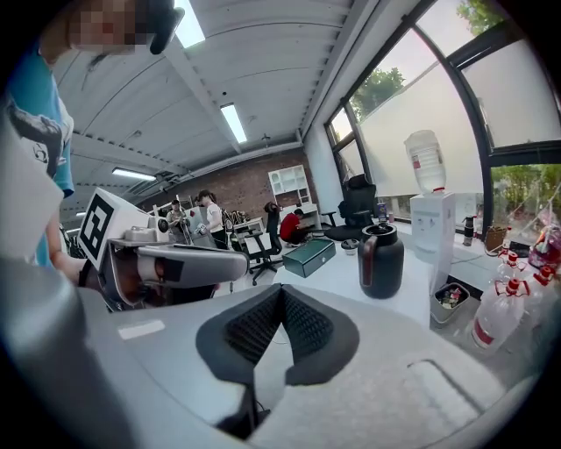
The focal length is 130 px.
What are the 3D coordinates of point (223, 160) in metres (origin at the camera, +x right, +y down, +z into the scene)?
(-1.558, -1.661, 3.298)

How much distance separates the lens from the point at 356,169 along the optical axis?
7.516 feet

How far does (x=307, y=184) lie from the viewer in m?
3.595

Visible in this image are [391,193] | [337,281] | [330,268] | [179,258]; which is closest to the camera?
[179,258]

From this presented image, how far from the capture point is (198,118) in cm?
175.3

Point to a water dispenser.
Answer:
[429, 203]

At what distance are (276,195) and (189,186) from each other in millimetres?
2768

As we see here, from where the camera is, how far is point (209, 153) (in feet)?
10.320

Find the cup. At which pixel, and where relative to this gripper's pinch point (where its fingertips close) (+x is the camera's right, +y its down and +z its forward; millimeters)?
[350, 247], offset (328, 69, 458)

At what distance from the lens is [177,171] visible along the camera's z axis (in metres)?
3.135

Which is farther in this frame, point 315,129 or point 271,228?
point 315,129

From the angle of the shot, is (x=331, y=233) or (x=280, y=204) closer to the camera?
(x=331, y=233)

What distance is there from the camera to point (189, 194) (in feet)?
12.004

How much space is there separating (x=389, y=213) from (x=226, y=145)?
376.4 centimetres

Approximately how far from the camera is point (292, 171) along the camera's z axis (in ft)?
11.558

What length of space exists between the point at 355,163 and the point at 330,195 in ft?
3.002

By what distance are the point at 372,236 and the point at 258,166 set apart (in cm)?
384.3

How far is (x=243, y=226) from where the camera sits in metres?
3.389

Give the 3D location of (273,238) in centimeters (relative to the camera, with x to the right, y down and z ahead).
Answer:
(-9.6, 23.8, 186.1)
